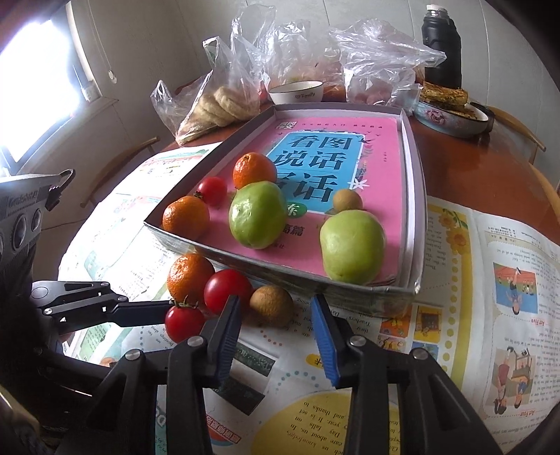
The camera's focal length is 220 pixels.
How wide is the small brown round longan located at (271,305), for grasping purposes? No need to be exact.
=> I'd put it at 3 centimetres.
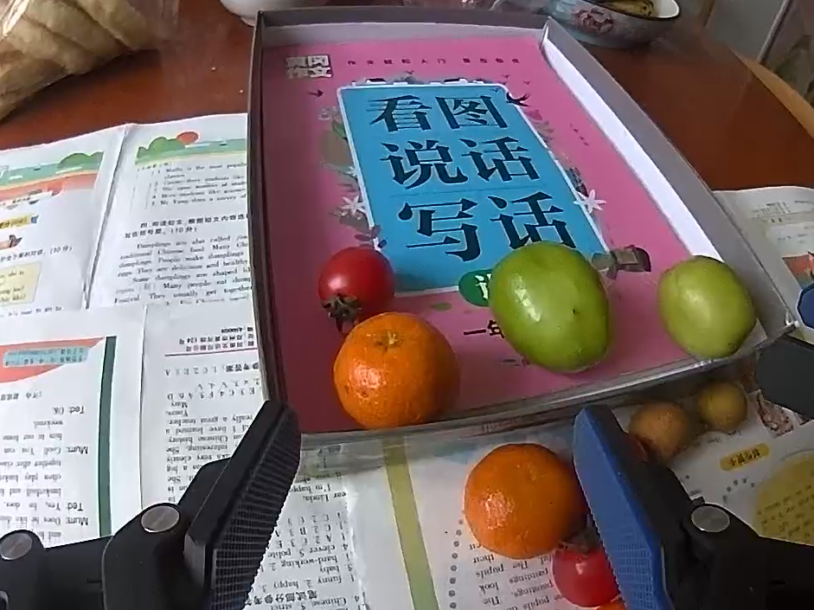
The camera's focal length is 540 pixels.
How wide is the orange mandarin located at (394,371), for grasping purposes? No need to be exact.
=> I'd put it at 4 centimetres.
